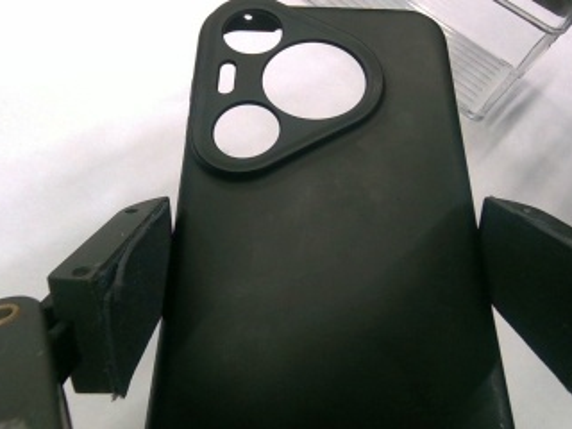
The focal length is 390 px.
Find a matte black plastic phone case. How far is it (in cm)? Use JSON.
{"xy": [328, 333], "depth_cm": 7.9}
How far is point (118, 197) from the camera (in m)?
0.187
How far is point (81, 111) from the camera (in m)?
0.209
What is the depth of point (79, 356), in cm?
6.4
